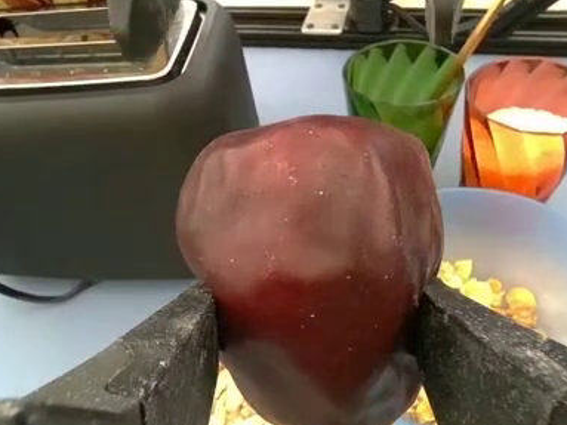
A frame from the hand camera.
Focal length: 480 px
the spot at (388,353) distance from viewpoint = 92 mm
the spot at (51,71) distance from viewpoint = 282 mm
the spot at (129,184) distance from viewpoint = 302 mm
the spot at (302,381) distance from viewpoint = 93 mm
